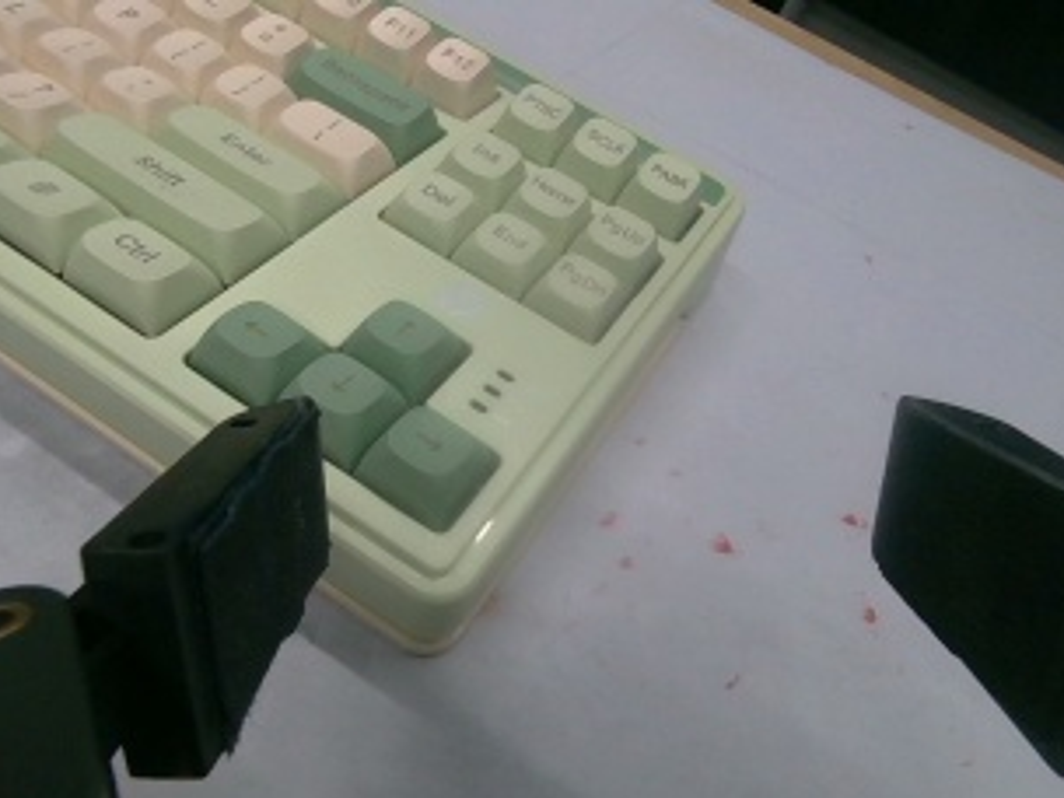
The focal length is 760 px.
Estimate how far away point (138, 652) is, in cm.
6.5
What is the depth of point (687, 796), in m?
0.135
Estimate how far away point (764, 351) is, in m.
0.223
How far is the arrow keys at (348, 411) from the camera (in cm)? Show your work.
Physical span ≈ 1.7 cm
Edges: (306, 369), (373, 436)
Span in pixels = √((373 − 306)² + (436 − 369)²) = 95 px
Depth = focal length × physical span ÷ span in pixels = 760 × 1.7 ÷ 95 = 13.6 cm
